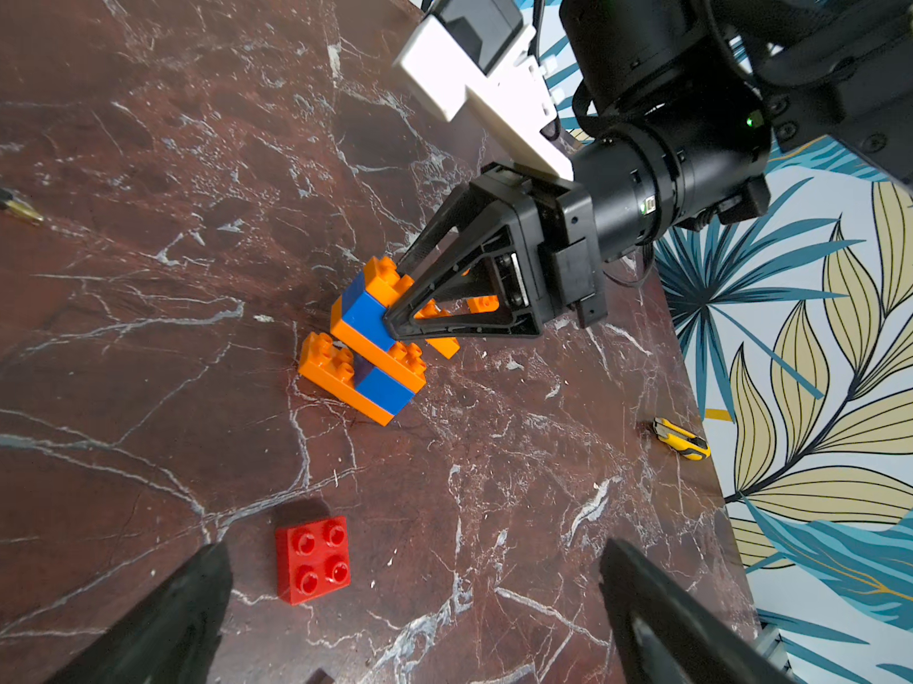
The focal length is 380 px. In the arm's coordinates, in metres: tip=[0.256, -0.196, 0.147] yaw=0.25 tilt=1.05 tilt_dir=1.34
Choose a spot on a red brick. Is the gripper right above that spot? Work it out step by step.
Red brick: at (314, 560)
Spot straight below the gripper: (244, 539)
Gap right in the image ≈ 0.030 m
Gap up in the image ≈ -0.009 m
Image right, in the arm's axes = (cos(yaw), sin(yaw)) = (cos(0.25), sin(0.25)) = (0.969, 0.247)
Image up, in the arm's axes = (-sin(yaw), cos(yaw)) = (-0.247, 0.969)
Move = gap right × image right + gap up × image up = 0.030 × (0.969, 0.247) + (-0.009) × (-0.247, 0.969) = (0.031, -0.001) m
Goal = tip + move = (0.256, -0.196) + (0.031, -0.001) = (0.287, -0.197) m
Length of the move = √(0.031² + (-0.001)²) = 0.031 m
Lined up (within 0.02 m)? 0.031 ≥ 0.02, so no
